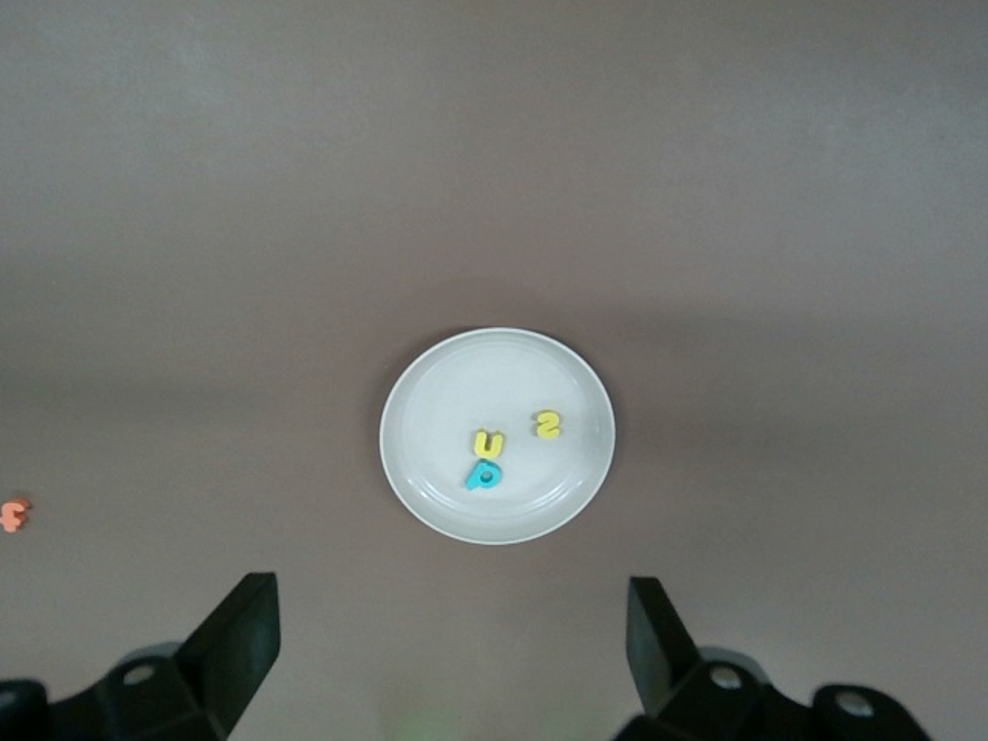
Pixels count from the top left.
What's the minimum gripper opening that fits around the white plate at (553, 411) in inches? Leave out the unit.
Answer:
7.8
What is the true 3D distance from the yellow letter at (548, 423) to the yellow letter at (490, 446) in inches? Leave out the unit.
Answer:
2.2
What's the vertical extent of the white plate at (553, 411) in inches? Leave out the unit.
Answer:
0.7
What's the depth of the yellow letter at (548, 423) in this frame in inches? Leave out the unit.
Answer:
20.2
